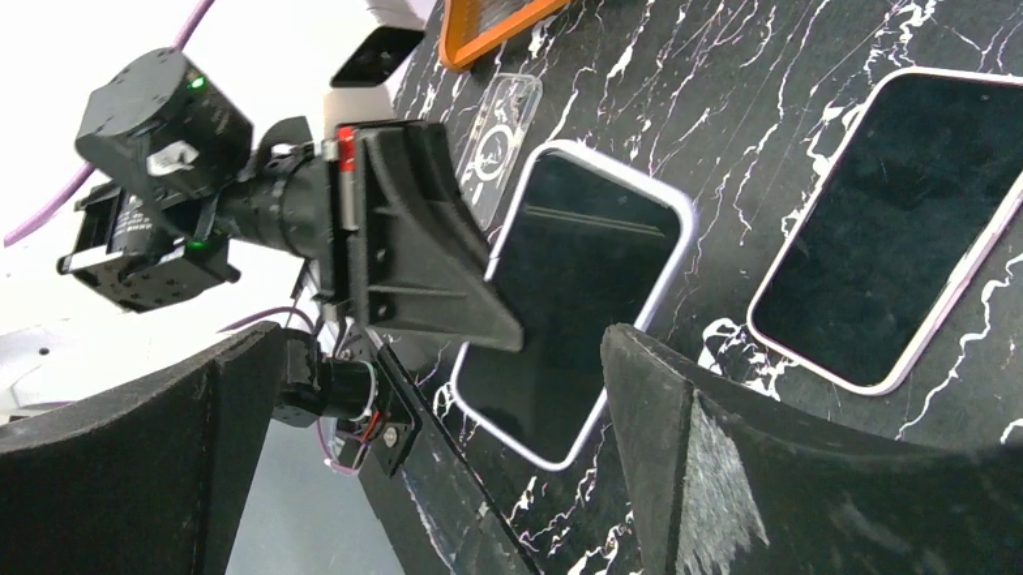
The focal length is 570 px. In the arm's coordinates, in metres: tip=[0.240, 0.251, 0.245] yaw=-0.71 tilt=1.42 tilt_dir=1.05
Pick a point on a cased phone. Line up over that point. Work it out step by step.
Cased phone: pixel (576, 303)
Going straight down, the gripper lands at: (814, 427)
Error right in the picture: about -0.032 m
Error up in the picture: about 0.044 m
Picture right, in the arm's axes = (cos(yaw), sin(yaw)) = (cos(-0.71), sin(-0.71)) = (0.758, -0.652)
Picture up, in the arm's axes = (-sin(yaw), cos(yaw)) = (0.652, 0.758)
Move = error right * picture right + error up * picture up = -0.032 * (0.758, -0.652) + 0.044 * (0.652, 0.758) = (0.004, 0.054) m
Target = tip + move = (0.240, 0.251) + (0.004, 0.054) = (0.244, 0.305) m
Distance to move = sqrt(0.004^2 + 0.054^2) = 0.054 m
Lined up before the move (within 0.02 m)? 0.054 >= 0.02, so no
